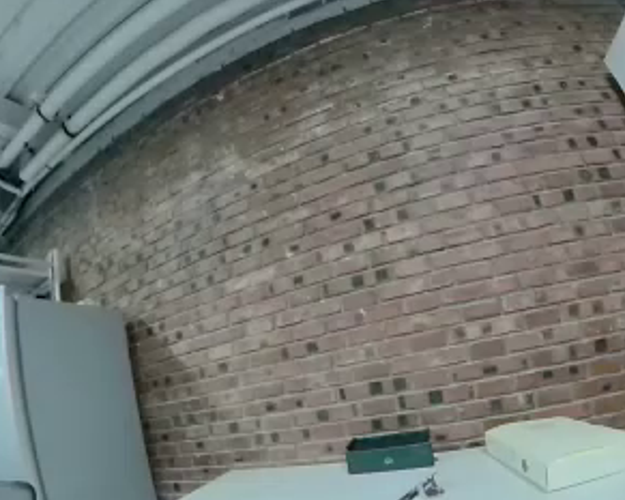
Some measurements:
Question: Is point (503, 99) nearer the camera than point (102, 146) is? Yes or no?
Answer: Yes

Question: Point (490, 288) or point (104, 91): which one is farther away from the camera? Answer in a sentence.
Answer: It's point (104, 91).

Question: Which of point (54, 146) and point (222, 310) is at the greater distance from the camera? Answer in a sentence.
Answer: I'd go with point (54, 146).

